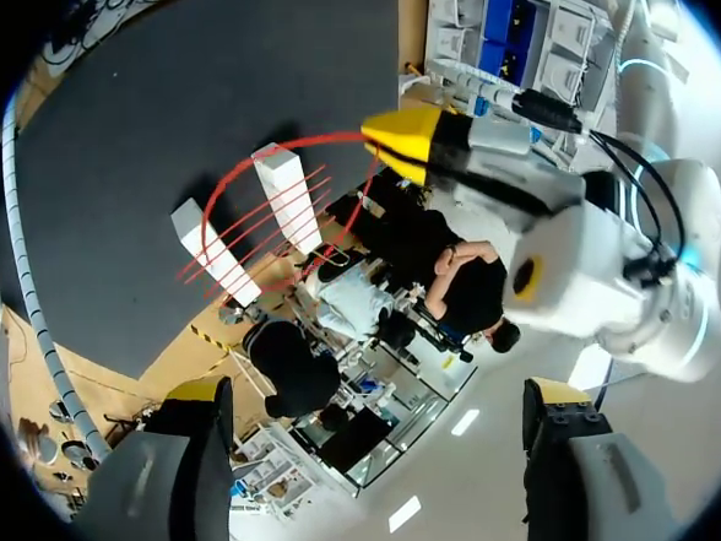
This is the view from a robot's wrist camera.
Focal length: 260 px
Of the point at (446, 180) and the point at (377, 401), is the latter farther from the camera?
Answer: Yes.
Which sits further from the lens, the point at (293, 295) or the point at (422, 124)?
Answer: point at (293, 295)
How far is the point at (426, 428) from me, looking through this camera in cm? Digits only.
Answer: 486.5
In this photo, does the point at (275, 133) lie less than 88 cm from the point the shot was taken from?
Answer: Yes.
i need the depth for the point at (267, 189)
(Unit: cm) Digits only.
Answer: 55.2
